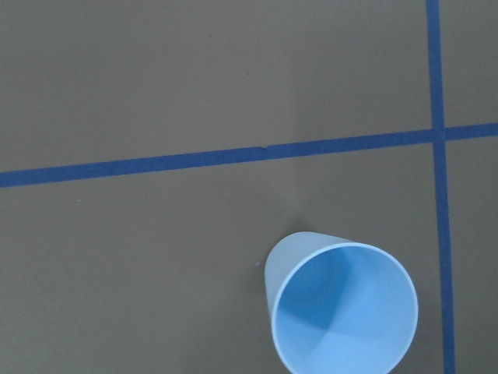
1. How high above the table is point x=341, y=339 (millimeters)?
It's 51 mm up.
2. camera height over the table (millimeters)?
It's 253 mm up.
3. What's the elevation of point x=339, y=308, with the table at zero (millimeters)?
It's 31 mm up.
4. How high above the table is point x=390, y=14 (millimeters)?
Its height is 0 mm.
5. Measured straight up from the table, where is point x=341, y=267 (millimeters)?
Its height is 19 mm.
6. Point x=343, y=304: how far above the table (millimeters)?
It's 32 mm up.
